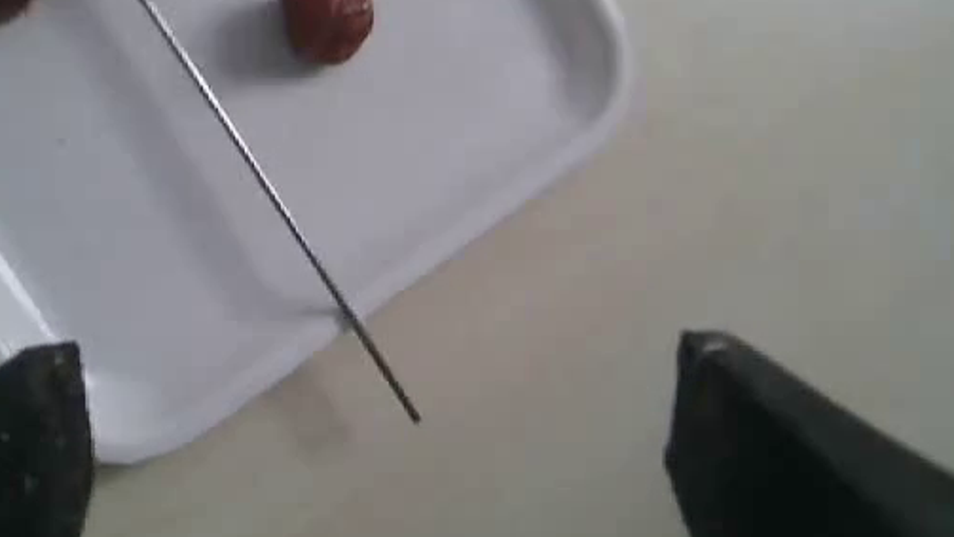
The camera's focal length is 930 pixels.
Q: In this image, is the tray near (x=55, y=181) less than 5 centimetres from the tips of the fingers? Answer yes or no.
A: No.
